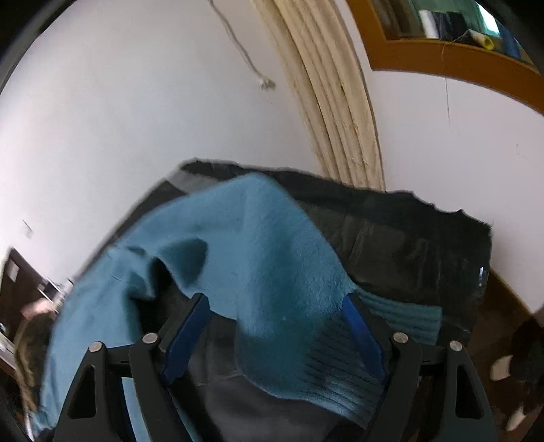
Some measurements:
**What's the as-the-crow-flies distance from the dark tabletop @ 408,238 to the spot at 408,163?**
85.9 centimeters or so.

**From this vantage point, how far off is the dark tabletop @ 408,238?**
Approximately 13.3 centimeters.

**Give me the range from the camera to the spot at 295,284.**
Its depth is about 11.8 centimeters.

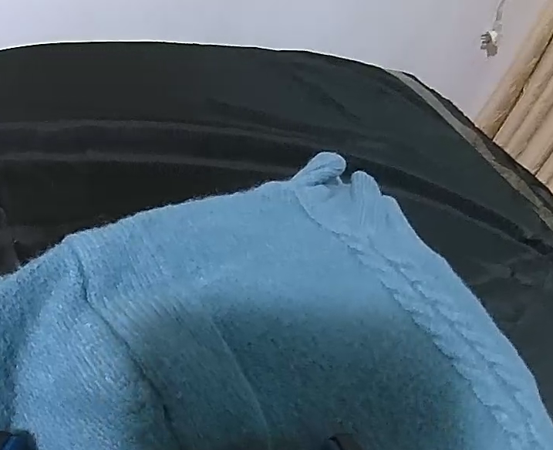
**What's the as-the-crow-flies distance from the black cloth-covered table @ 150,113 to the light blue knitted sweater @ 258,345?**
22.7 centimeters or so.

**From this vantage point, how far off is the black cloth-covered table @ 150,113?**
Approximately 30.9 centimeters.

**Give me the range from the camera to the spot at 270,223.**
Its depth is about 17.0 centimeters.

